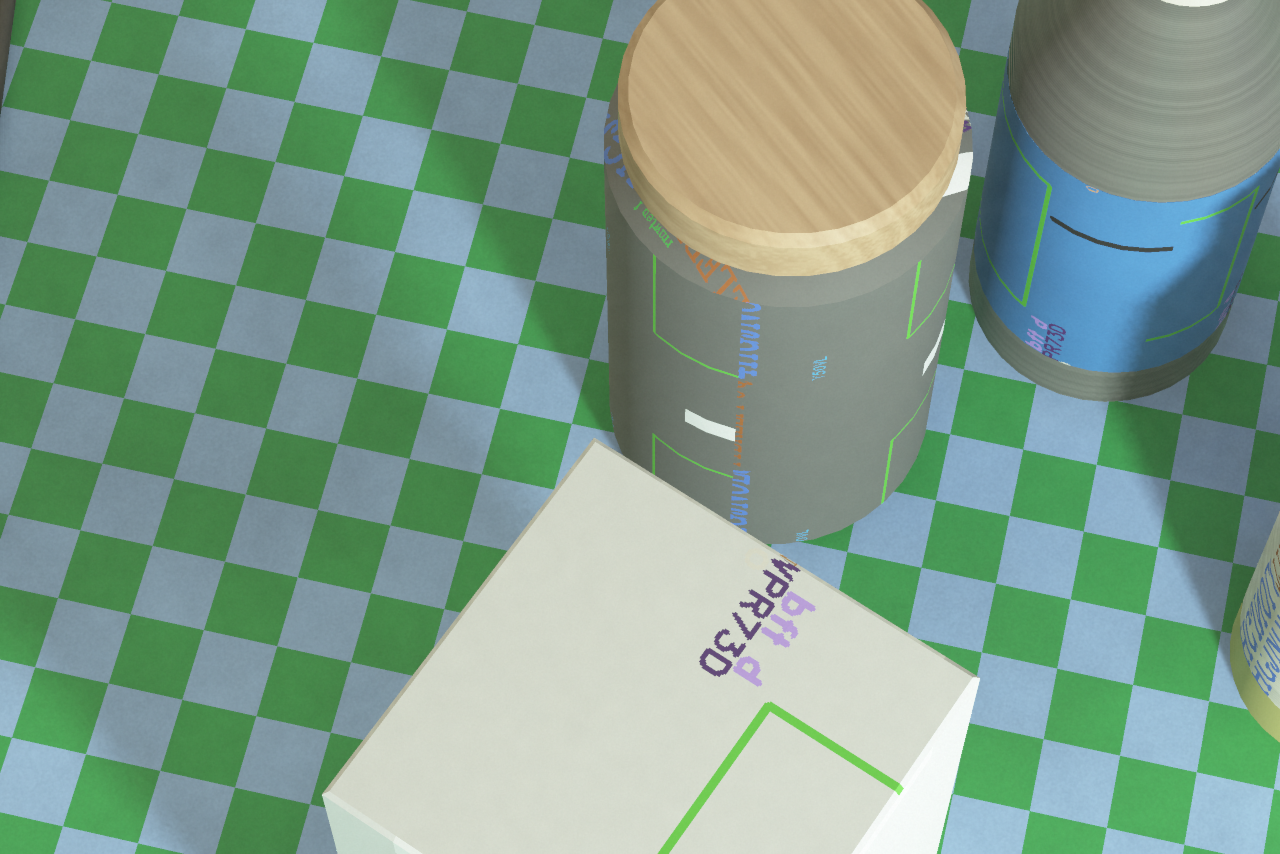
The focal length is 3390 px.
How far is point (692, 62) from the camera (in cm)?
63.3
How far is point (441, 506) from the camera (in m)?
0.746
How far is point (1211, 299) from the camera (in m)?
0.724
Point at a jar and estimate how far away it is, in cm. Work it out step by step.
Position in the image: (782, 251)
Endpoints: (607, 272), (952, 272)
Size in the image = 952 - 607 = 345 px
Real size: about 6.8 cm
Depth = focal length * real size / size in the image = 3390 * 6.8 / 345 = 66.8 cm
